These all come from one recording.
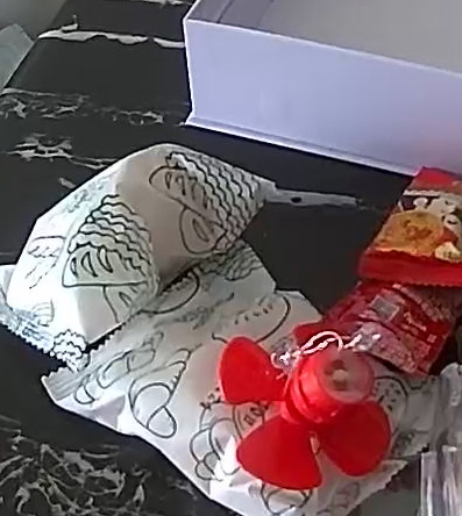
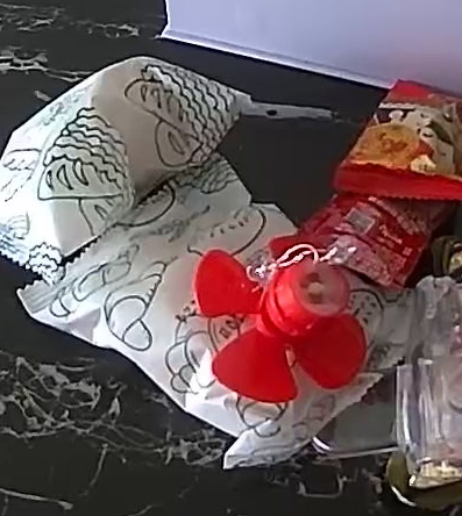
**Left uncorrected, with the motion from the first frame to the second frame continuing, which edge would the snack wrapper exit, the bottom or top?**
top

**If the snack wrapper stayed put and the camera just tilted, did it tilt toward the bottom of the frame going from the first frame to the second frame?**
yes

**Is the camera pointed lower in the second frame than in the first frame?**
yes

